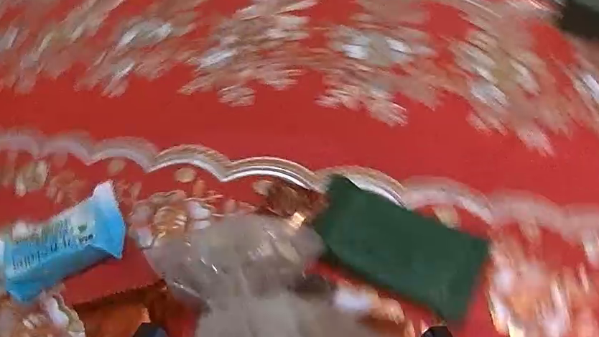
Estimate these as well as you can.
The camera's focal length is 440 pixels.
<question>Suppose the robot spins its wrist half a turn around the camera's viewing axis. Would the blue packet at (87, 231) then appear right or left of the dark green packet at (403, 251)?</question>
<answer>Right</answer>
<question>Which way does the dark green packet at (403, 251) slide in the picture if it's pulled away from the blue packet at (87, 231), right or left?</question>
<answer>Right</answer>
